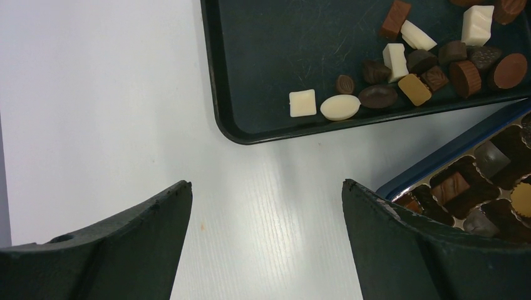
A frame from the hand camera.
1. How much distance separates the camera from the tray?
around 315 mm
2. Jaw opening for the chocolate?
around 27 mm
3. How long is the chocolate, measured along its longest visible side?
around 40 mm
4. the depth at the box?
around 229 mm
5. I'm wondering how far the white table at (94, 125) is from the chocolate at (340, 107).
around 317 mm
